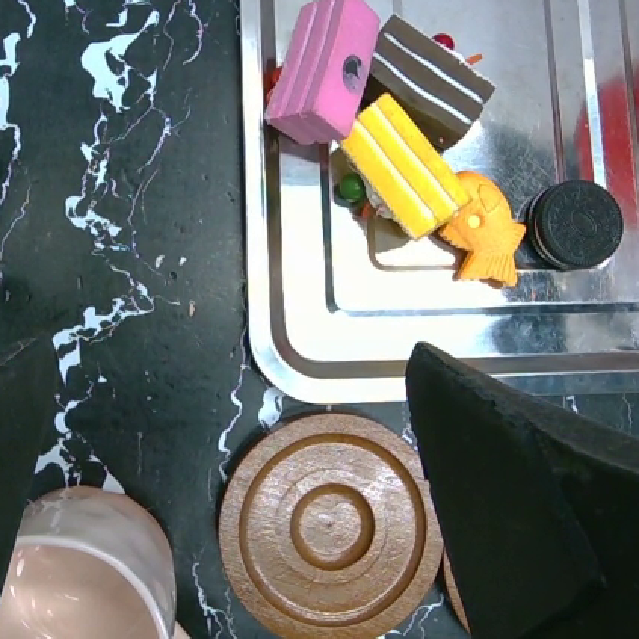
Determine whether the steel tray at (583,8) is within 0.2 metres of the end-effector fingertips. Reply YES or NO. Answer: NO.
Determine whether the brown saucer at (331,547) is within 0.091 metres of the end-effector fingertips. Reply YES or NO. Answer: NO.
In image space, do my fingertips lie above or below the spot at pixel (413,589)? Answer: Above.
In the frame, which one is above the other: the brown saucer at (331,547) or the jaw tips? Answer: The jaw tips.
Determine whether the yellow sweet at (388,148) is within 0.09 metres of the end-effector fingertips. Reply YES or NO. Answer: NO.
